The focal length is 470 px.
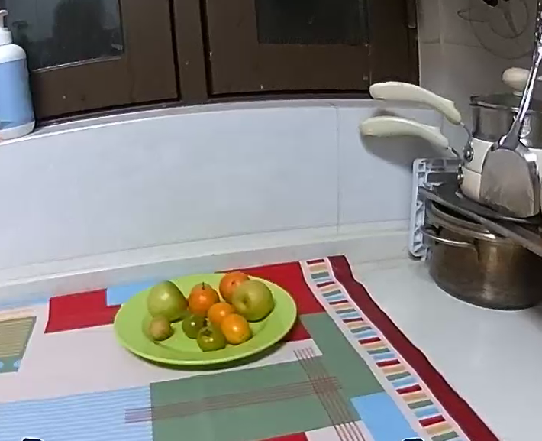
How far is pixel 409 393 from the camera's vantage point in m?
0.426

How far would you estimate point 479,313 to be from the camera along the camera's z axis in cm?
58.2

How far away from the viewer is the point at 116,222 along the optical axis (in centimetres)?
64.7

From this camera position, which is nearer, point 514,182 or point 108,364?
point 108,364

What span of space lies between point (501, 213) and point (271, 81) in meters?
0.387

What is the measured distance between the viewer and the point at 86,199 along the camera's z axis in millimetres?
626

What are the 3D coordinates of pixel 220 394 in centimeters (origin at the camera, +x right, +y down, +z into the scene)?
(-4.8, 16.9, 43.3)

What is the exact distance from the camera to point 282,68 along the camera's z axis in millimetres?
712

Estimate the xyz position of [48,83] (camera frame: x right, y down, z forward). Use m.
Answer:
(-0.321, -0.217, 0.628)

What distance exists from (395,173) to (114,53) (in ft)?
1.537

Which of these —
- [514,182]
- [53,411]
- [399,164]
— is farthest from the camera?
[399,164]

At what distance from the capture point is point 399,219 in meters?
0.764

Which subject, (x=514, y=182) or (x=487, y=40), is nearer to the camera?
(x=514, y=182)

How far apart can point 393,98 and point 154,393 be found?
488mm

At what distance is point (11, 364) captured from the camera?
48.2 centimetres

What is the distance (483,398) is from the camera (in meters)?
0.414

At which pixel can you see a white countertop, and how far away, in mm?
(506, 372), 453 mm

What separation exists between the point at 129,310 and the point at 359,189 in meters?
0.390
